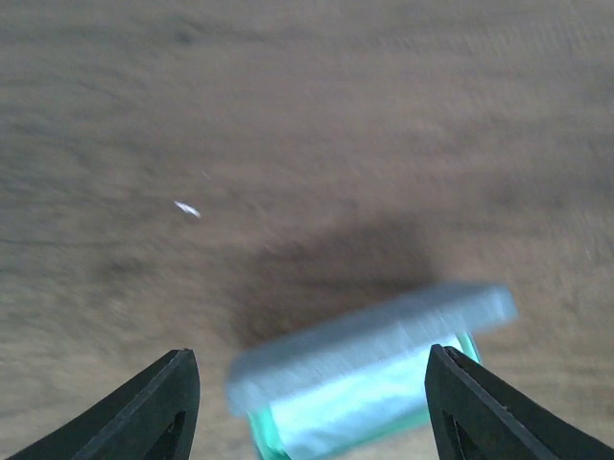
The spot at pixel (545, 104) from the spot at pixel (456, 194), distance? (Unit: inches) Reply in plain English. Best guess: 4.7 inches.
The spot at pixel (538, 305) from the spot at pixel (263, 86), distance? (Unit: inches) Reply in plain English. Best guess: 10.8 inches.
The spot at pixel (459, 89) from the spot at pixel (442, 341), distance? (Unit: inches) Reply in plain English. Best guess: 8.8 inches.
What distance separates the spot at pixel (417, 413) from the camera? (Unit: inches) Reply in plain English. I'd say 10.0 inches.
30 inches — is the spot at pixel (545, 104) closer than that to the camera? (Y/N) Y
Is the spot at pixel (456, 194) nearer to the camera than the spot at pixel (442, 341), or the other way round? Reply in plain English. That's the spot at pixel (442, 341).
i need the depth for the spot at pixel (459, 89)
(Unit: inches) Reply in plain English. Somewhere near 12.4 inches.
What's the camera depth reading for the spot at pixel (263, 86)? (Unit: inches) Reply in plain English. The spot at pixel (263, 86) sits about 11.8 inches away.
